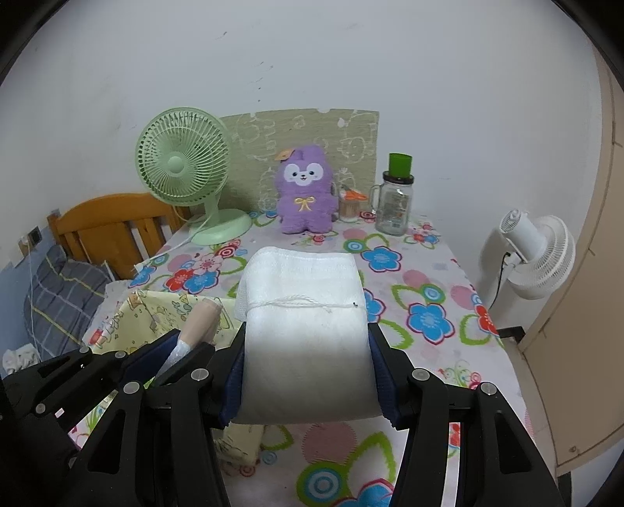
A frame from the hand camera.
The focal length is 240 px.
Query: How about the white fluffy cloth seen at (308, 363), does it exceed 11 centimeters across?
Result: No
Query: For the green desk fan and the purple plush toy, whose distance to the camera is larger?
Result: The purple plush toy
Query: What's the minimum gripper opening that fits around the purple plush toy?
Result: Approximately 12.4 centimeters
